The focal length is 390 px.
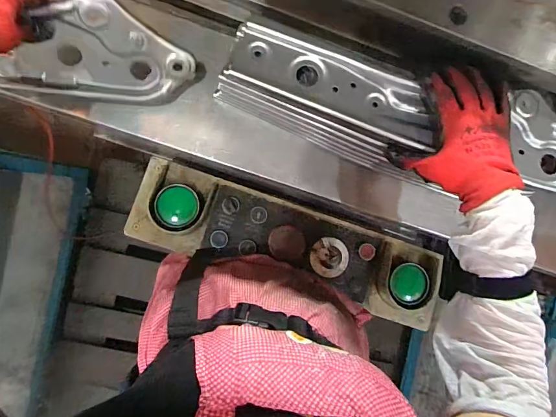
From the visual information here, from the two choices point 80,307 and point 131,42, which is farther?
point 80,307

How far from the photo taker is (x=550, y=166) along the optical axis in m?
0.469

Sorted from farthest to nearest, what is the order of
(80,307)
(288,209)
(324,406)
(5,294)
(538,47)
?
(80,307) → (5,294) → (288,209) → (538,47) → (324,406)

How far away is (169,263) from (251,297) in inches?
9.05

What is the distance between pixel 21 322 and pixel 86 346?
230mm

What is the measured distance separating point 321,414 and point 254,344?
7.0 cm

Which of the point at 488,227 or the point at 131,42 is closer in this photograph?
the point at 488,227

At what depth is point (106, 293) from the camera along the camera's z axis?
1.438 m

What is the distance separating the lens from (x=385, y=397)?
29.2 cm

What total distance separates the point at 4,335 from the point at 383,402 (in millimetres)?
1457

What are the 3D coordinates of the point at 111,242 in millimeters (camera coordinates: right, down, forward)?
(-615, 126, 1429)

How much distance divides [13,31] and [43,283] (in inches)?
46.30

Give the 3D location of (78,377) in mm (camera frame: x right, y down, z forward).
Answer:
(-728, 617, 1413)

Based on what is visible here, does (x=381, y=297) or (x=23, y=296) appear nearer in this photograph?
(x=381, y=297)

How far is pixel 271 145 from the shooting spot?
0.541 metres

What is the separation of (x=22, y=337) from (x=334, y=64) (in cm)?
144.5

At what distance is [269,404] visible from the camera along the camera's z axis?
0.833 feet

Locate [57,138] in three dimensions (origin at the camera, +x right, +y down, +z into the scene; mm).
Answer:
(-717, -228, 1256)

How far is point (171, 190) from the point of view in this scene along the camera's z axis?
2.285ft

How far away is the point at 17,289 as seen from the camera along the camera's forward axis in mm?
1292

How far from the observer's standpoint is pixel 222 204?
66.1 centimetres

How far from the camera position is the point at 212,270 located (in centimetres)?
51.3

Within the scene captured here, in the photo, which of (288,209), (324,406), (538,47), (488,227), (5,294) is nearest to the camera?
(324,406)
